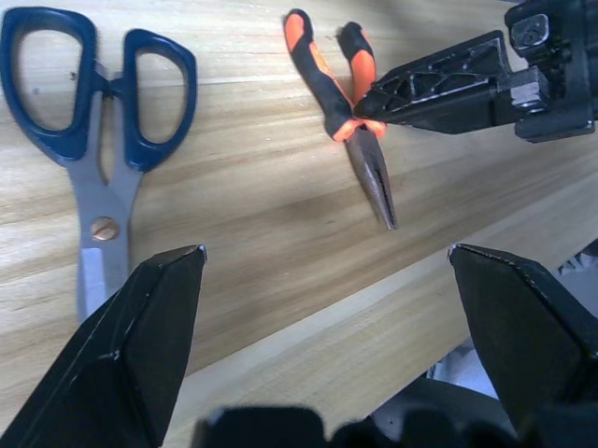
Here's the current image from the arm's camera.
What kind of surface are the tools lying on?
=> A light wooden tabletop
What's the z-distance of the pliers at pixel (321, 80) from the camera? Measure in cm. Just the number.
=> 22.6
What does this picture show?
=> A pair of blue-handled scissors and a pair of orange and black pliers lie on a wooden surface, with a black robotic gripper reaching the pliers and dark gripper fingers in the foreground.
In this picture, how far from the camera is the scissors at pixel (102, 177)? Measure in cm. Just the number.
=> 15.3
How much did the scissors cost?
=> The photo doesn't show what the scissors cost, so I can't tell.
